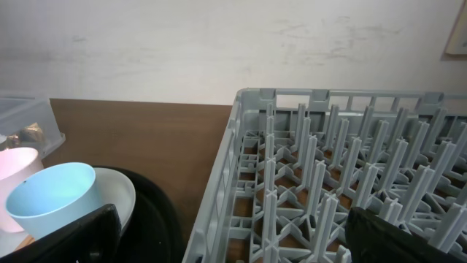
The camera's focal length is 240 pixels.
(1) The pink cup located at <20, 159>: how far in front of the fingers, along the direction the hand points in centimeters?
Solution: The forward offset of the pink cup located at <20, 159> from the gripper's fingertips along the approach axis is 17.2 centimeters.
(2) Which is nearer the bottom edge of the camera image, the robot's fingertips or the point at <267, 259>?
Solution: The point at <267, 259> is nearer the bottom of the camera image than the robot's fingertips.
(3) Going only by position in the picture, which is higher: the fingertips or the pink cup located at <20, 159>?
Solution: The pink cup located at <20, 159> is higher in the picture.
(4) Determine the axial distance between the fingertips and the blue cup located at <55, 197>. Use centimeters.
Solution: In the gripper's forward direction, the gap from the tips to the blue cup located at <55, 197> measures 13.8 centimeters.
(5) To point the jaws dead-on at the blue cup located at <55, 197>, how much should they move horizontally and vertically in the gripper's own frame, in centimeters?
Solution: To center the blue cup located at <55, 197> on the tool axis, the gripper moves 20.1 centimeters to the left and 10.9 centimeters down.
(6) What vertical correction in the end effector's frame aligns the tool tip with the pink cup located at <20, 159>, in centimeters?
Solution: In the gripper's own frame, the vertical correction needed to align with the pink cup located at <20, 159> is 8.0 centimeters down.
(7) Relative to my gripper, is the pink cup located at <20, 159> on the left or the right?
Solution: Measured against the claw, the pink cup located at <20, 159> lies left.
